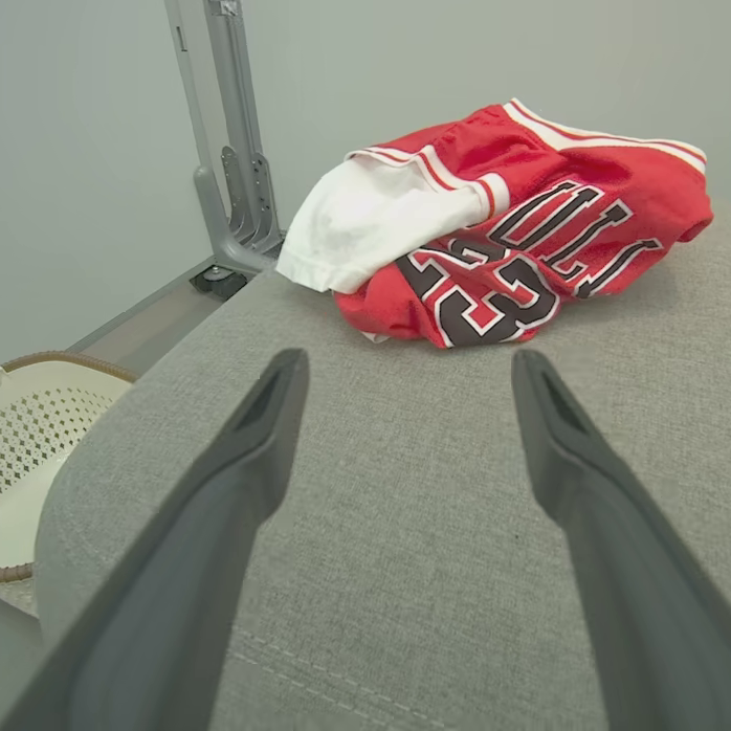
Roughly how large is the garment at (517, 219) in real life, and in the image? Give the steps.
Real span ≈ 23.7 cm
Endpoints: (314, 288), (704, 156)
Span in pixels = √((704 − 314)² + (288 − 156)²) = 412 px
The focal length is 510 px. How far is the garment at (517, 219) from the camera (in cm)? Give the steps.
Depth = focal length × real span / span in pixels = 510 × 23.7 / 412 = 29.3 cm
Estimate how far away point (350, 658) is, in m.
0.178
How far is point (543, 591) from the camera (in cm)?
18.7
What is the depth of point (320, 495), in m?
0.221
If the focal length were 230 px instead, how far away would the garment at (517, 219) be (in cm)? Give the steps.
Depth = focal length × real span / span in pixels = 230 × 23.7 / 412 = 13.2 cm
